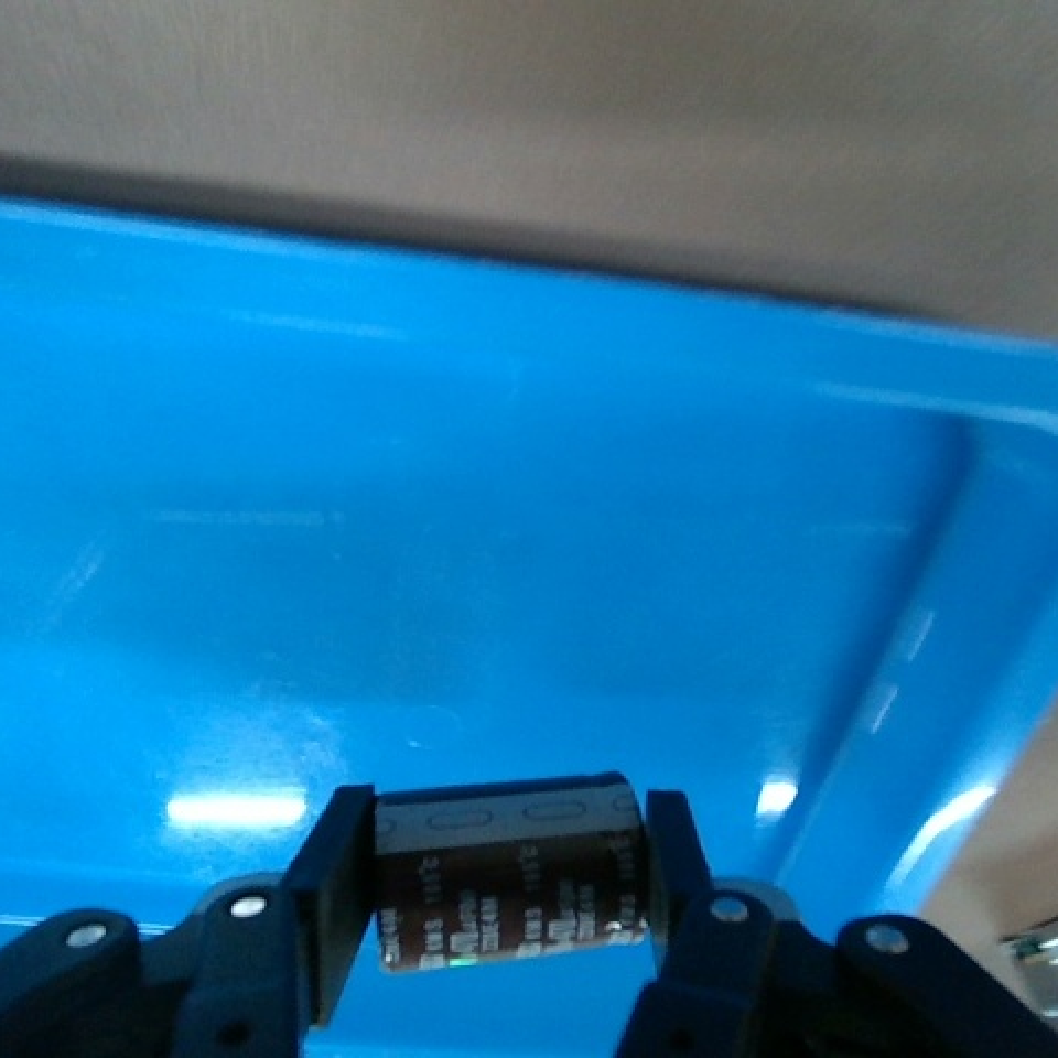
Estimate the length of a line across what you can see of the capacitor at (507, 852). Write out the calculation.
Physical size ≈ 2.9 cm
Opposite edges: (501, 785), (518, 958)
Size in pixels = √((518 − 501)² + (958 − 785)²) = 174 px
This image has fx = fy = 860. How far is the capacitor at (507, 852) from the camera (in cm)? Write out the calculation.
Distance = focal length × physical size / size in pixels = 860 × 2.9 / 174 = 14.3 cm
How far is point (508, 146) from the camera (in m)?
0.152
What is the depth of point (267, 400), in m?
0.177
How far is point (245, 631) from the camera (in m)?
0.210
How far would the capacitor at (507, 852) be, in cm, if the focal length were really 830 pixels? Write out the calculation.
Distance = focal length × physical size / size in pixels = 830 × 2.9 / 174 = 13.8 cm
